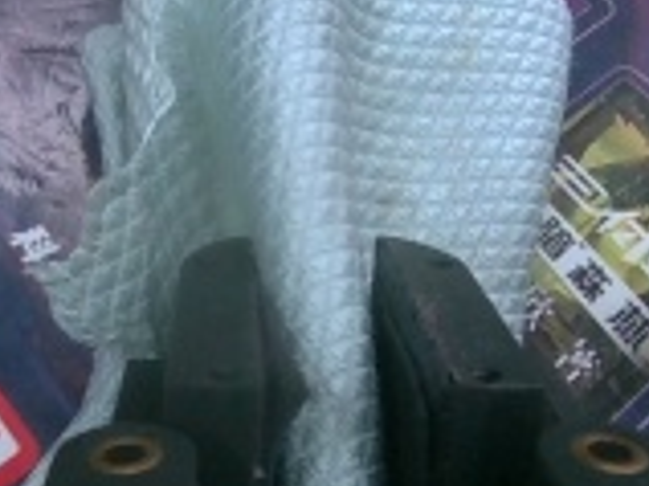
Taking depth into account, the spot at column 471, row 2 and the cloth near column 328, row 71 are 1.2 inches apart.
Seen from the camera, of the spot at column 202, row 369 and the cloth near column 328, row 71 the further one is the cloth near column 328, row 71.
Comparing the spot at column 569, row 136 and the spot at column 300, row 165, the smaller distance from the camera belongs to the spot at column 300, row 165.
